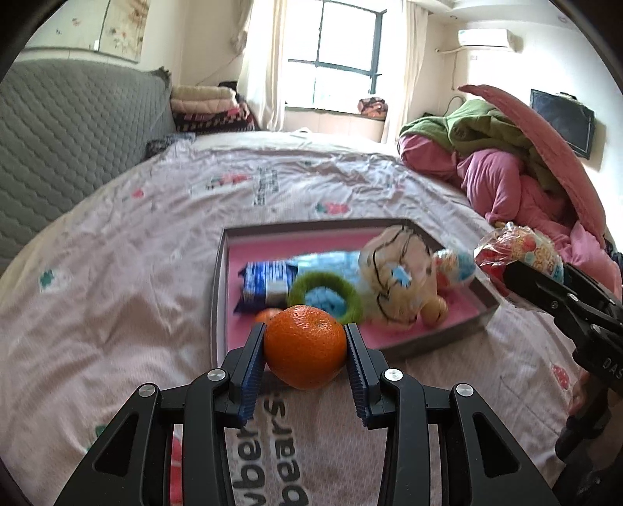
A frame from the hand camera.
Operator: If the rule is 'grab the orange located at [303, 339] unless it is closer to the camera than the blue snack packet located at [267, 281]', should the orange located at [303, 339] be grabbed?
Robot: no
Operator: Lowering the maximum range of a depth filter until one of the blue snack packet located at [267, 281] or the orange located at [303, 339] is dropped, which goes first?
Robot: the blue snack packet
